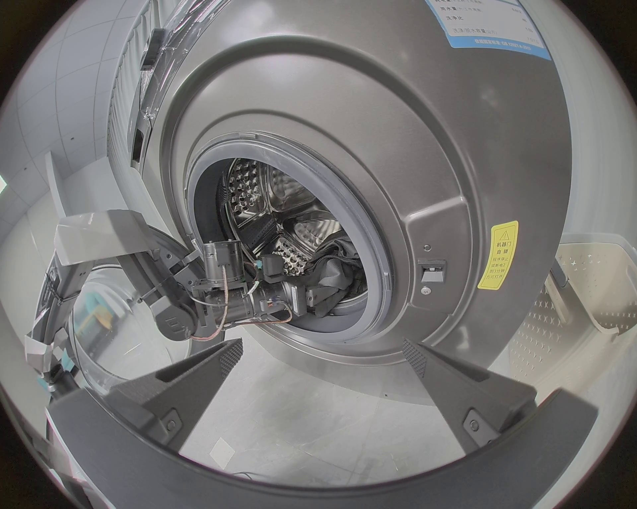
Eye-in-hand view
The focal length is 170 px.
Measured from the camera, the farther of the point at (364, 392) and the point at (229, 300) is the point at (364, 392).
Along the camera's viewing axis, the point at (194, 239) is 29.7 cm out.
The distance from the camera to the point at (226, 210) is 30.2 cm.
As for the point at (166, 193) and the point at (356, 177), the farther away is the point at (166, 193).
